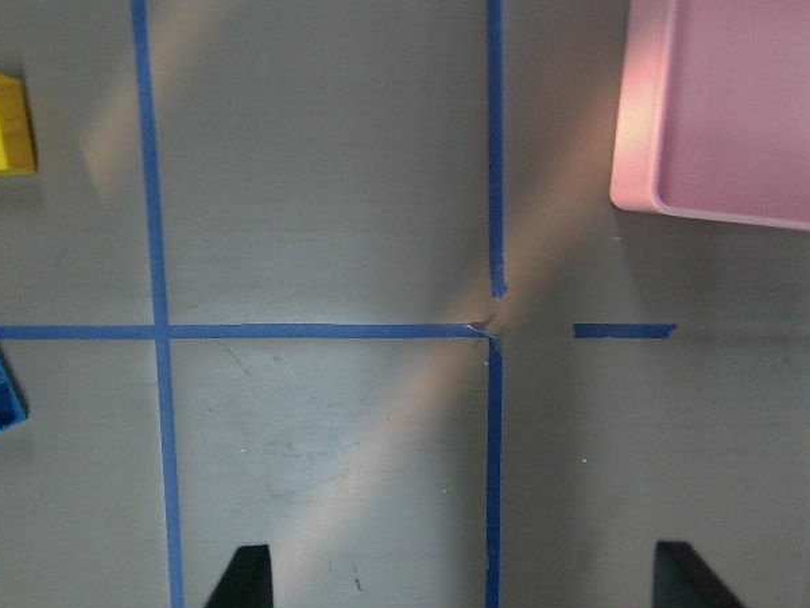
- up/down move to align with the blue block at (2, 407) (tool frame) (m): 0.031 down
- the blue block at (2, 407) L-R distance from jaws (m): 0.310 to the left
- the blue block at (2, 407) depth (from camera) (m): 0.445
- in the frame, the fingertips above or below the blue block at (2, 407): below
